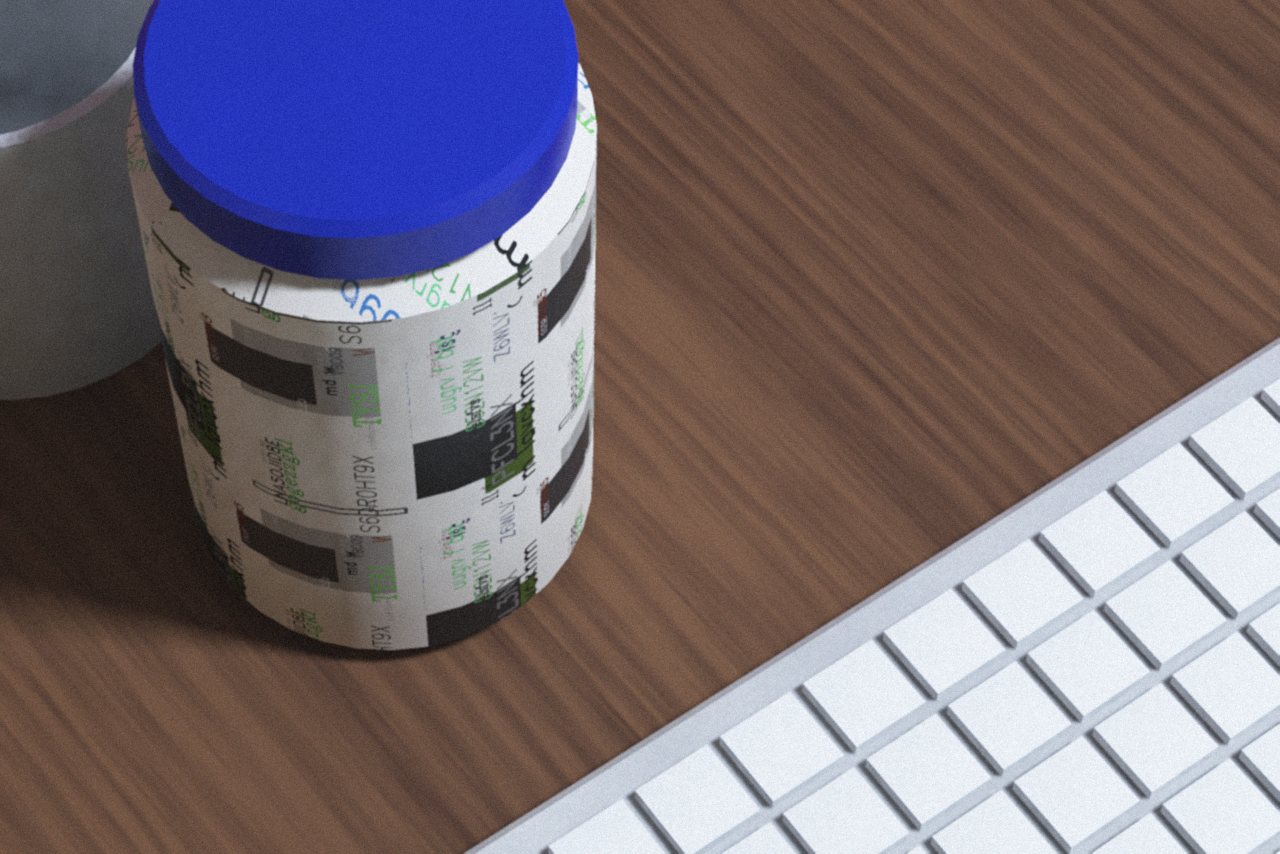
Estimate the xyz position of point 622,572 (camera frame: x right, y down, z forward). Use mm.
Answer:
(-3, 28, 594)

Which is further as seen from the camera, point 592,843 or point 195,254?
point 592,843

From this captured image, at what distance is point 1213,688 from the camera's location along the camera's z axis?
0.563 m

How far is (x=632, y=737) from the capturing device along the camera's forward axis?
574 millimetres

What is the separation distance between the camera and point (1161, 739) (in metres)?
0.557

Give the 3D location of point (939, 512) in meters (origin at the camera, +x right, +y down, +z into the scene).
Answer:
(0.059, 0.017, 0.603)

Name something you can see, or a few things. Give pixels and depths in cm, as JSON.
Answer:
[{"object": "jar", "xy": [374, 299], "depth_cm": 48.7}]

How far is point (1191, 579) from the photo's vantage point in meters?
0.579

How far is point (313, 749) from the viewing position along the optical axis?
1.875 ft

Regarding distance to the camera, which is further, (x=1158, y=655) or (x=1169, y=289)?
(x=1169, y=289)

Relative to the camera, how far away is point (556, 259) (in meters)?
0.504

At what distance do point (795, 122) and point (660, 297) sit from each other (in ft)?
0.181

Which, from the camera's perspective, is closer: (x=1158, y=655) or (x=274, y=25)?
(x=274, y=25)

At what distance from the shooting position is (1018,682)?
56.3cm

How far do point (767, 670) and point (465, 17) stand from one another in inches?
5.58

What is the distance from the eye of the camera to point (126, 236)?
588 millimetres

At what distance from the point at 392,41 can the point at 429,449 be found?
0.072m
